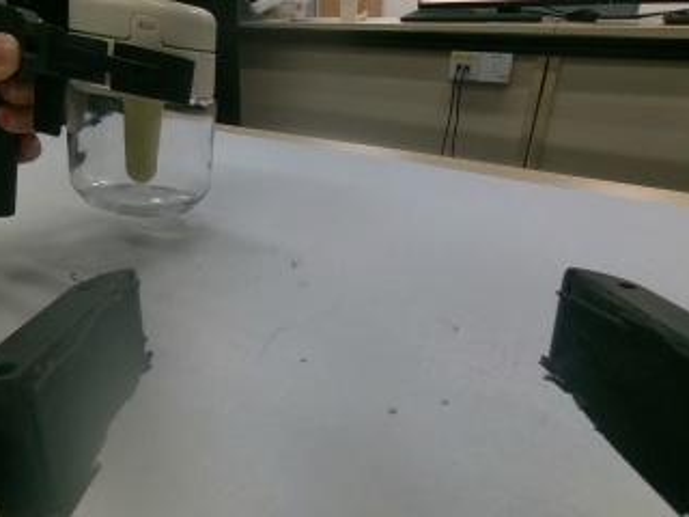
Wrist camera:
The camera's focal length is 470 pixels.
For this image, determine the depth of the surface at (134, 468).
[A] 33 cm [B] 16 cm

[B]

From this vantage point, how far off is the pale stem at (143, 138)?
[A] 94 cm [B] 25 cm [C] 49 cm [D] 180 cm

[B]

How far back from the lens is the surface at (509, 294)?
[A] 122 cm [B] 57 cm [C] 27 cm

[C]

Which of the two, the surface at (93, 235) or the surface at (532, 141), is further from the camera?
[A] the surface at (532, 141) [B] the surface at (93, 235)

[A]

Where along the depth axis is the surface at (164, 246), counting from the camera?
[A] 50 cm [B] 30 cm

[B]

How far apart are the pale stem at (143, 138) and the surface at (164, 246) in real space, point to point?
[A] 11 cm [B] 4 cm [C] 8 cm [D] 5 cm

[C]

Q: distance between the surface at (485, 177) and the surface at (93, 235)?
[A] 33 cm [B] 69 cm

[A]

